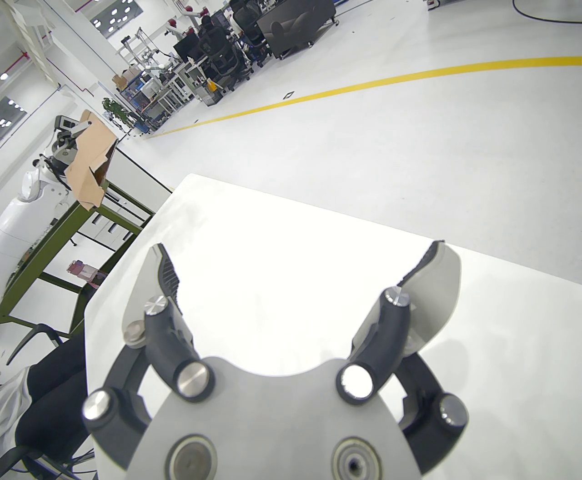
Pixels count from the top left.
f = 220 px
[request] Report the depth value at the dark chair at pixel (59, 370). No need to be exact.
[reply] 65 centimetres
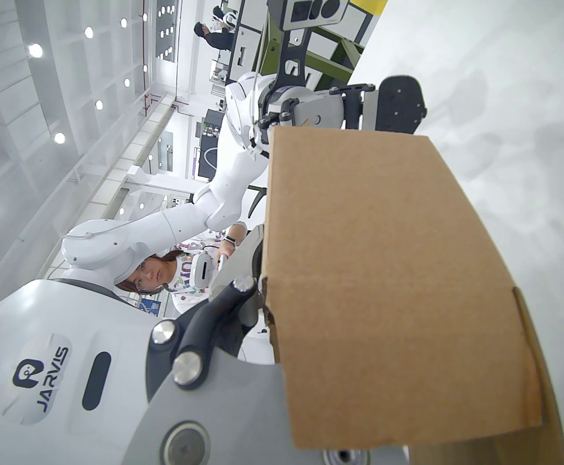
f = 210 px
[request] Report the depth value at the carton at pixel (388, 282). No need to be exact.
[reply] 6 centimetres
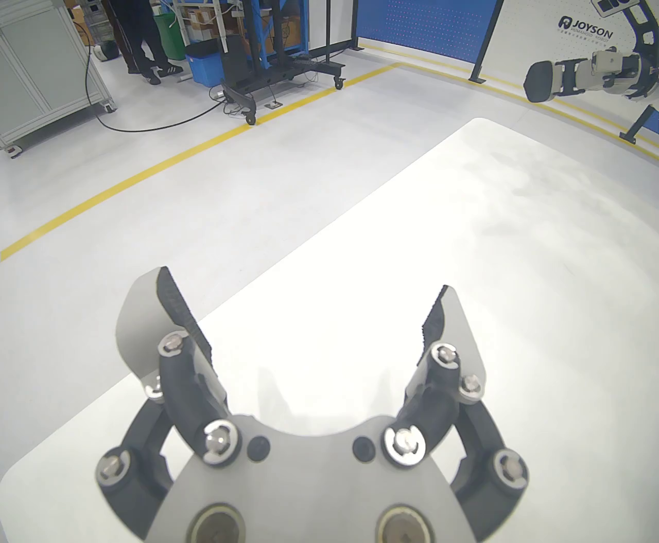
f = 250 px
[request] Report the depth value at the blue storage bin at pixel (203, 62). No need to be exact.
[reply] 211 centimetres
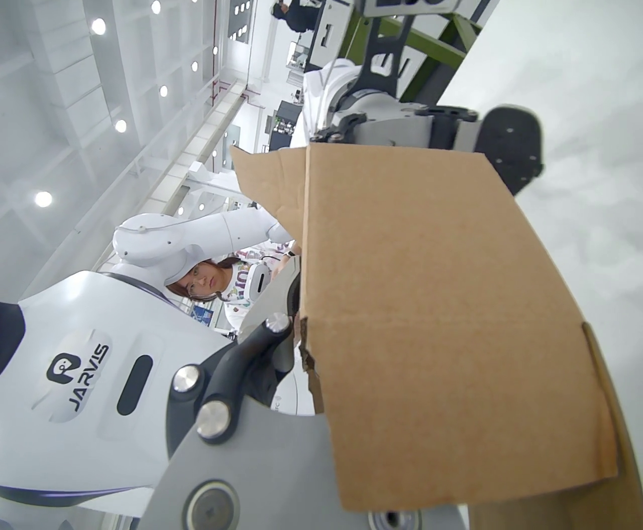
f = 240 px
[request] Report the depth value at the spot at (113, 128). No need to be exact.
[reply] 426 centimetres
